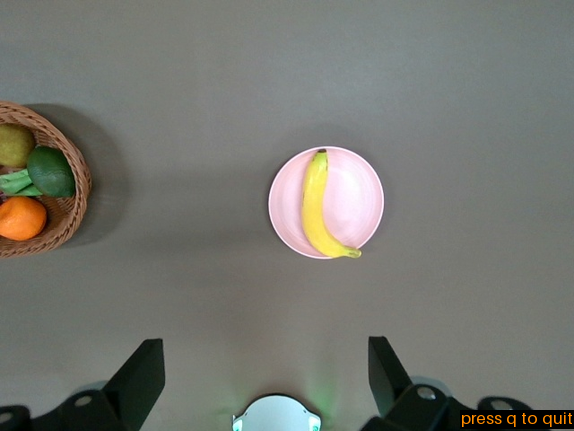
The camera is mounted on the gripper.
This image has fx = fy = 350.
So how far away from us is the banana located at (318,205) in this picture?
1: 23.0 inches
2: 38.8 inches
1
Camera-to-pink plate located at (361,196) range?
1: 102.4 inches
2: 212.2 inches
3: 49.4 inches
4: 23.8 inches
4
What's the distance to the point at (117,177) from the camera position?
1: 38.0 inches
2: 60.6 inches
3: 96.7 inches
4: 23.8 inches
4
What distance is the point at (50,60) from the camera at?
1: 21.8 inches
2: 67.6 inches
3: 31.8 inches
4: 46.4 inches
1
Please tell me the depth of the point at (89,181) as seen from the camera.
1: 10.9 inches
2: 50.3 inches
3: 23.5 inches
3
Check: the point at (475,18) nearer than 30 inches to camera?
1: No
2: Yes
2
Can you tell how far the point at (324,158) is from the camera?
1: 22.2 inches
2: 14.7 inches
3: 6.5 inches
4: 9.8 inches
1
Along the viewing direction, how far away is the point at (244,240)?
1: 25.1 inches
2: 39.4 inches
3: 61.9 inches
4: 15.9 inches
1
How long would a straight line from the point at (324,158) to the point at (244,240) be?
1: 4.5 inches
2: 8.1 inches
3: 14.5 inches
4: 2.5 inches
2
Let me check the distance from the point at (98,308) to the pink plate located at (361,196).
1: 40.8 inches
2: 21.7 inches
2
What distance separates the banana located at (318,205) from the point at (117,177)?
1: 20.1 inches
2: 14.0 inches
2
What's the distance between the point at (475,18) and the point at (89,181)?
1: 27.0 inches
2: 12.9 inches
1
